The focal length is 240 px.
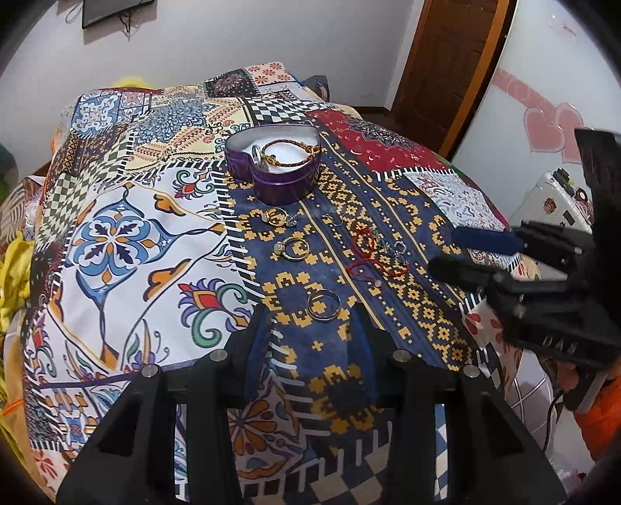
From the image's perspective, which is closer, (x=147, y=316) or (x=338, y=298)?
(x=147, y=316)

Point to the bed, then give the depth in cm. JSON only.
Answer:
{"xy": [116, 217], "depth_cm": 14.6}

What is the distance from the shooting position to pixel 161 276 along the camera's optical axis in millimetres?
127

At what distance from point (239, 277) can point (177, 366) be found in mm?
72

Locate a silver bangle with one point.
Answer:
(324, 306)

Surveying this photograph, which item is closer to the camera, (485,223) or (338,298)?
(338,298)

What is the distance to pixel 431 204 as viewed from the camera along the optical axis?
21.4 cm

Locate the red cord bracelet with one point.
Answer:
[369, 253]

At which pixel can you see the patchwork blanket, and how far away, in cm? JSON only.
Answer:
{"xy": [427, 330], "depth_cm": 13.7}

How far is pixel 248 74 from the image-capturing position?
22.56 inches

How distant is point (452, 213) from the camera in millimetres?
212

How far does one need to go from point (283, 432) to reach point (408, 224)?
0.18 meters

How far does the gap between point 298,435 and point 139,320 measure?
0.327 feet

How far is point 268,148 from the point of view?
22.9cm

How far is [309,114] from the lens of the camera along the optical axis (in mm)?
341

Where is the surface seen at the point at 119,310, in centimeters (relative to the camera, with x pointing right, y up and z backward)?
(-10.8, -3.3, -9.9)

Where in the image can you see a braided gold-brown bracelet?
(291, 154)

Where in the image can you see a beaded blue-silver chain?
(394, 248)

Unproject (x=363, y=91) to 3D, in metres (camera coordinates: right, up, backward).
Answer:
(0.439, 1.351, -1.669)

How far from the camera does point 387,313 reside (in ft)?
0.48

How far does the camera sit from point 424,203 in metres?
0.21

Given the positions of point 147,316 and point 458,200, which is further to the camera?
point 458,200

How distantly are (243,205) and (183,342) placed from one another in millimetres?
135
